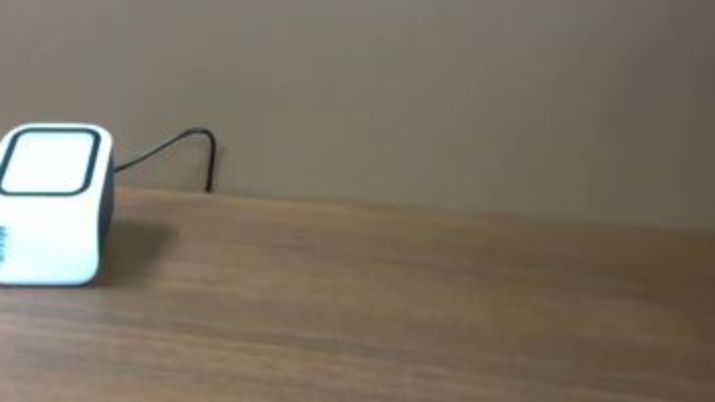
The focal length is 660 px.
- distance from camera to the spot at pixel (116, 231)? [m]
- 0.544 metres
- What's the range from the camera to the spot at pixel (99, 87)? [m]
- 0.595 metres
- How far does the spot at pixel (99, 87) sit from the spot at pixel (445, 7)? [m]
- 0.320 metres
